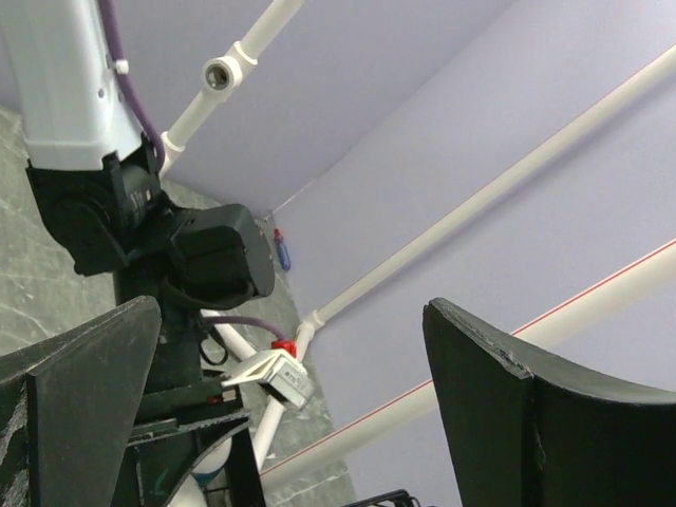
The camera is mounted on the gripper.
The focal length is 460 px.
The spot at pixel (556,182) is at a depth of 708 millimeters.
The spot at pixel (36,185) is at a depth of 275 millimeters.
The spot at pixel (376,343) is at a depth of 799 millimeters.
The spot at pixel (267,146) is at a depth of 885 millimeters.
The spot at pixel (305,339) is at a depth of 831 millimeters.
The spot at pixel (337,158) is at a depth of 979 millimeters.
The distance from the camera to the spot at pixel (134,212) is 307 millimeters.
The estimated distance from the spot at pixel (36,185) to the spot at pixel (305,339) is 605 millimeters.
